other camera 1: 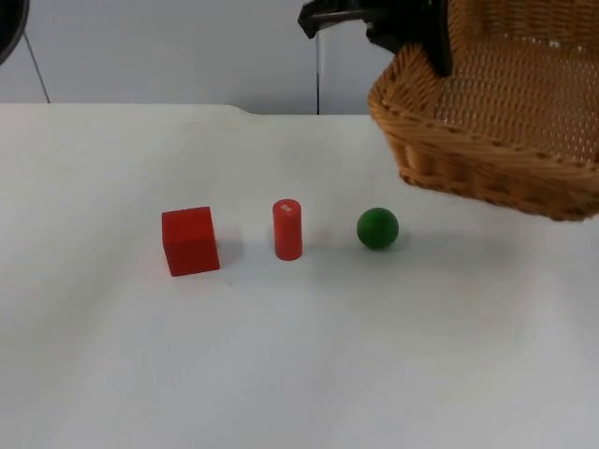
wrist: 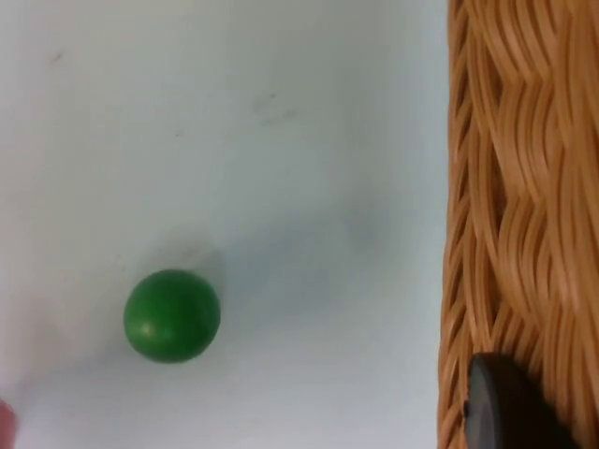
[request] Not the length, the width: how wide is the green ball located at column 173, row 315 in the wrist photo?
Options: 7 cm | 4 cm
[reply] 4 cm
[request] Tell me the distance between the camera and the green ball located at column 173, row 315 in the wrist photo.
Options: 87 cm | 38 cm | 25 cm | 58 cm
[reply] 25 cm
